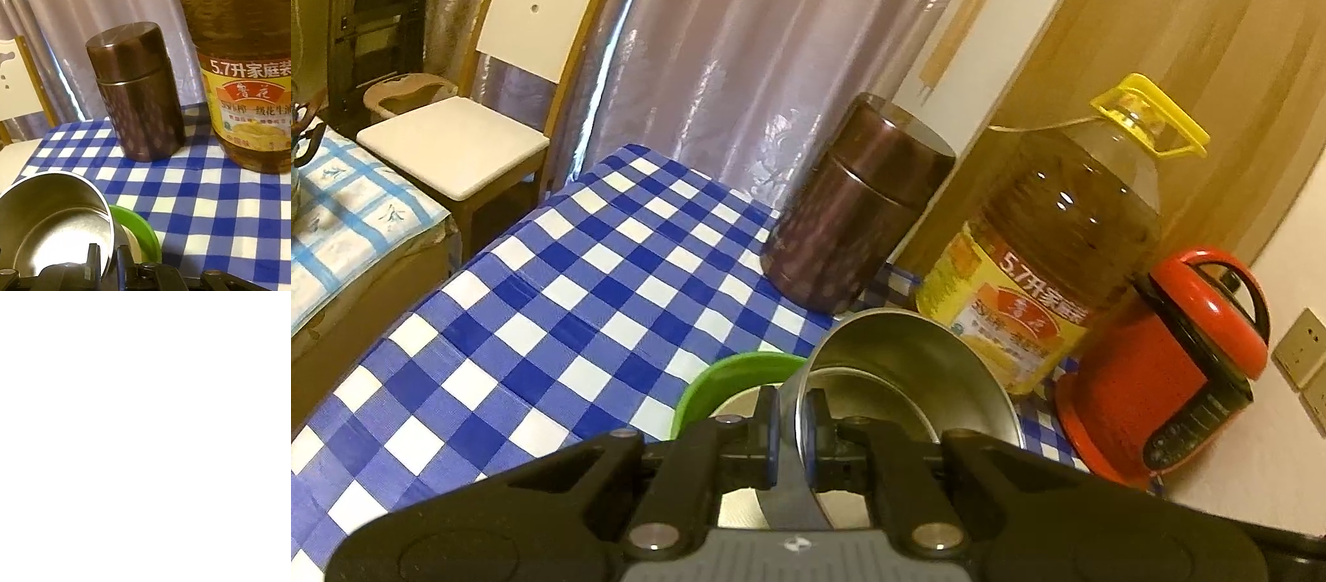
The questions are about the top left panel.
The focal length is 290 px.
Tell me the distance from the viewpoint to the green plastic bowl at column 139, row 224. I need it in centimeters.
26 cm.
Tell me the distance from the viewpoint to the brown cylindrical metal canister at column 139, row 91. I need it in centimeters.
38 cm.
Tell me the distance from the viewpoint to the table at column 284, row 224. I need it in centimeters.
28 cm.
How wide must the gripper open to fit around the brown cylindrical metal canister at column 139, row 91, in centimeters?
11 cm.
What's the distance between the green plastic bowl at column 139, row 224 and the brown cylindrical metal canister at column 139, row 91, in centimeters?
20 cm.
